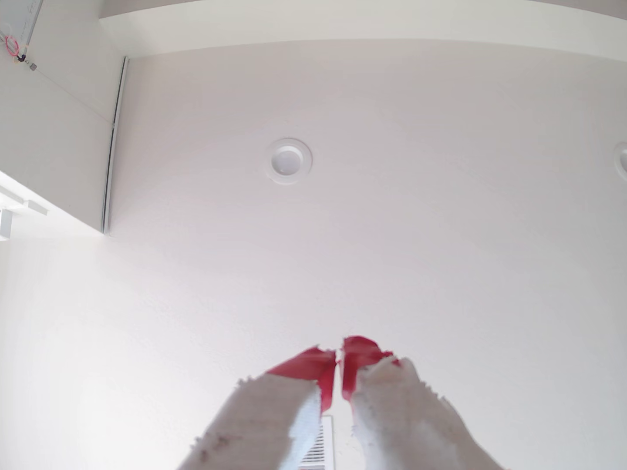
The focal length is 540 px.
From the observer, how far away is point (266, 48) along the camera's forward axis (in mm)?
1662

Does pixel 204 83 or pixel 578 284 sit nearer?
pixel 578 284

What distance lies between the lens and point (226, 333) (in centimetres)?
141.4

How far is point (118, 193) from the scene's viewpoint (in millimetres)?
1566

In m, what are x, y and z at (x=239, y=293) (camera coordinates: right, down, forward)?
(-0.199, 0.157, 1.443)

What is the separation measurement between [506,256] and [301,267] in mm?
568

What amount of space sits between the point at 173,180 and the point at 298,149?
0.383 metres

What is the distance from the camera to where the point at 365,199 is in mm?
1487

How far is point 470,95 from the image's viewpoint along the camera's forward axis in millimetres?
1555

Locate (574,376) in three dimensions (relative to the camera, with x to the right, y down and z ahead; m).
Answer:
(0.740, 0.393, 1.293)

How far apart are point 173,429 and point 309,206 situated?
732 millimetres

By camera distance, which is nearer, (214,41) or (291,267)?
(291,267)

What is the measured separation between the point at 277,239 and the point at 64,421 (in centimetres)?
85.3

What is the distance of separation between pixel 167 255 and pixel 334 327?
0.513m

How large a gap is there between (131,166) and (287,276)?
0.612m

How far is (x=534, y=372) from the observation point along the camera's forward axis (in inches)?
51.56

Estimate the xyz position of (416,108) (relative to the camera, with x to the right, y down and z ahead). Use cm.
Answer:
(31.2, -38.2, 155.4)

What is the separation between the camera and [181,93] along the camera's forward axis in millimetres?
1646

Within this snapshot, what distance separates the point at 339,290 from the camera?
1.422 meters

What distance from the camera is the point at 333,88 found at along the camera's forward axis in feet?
5.238

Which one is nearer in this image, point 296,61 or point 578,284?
point 578,284
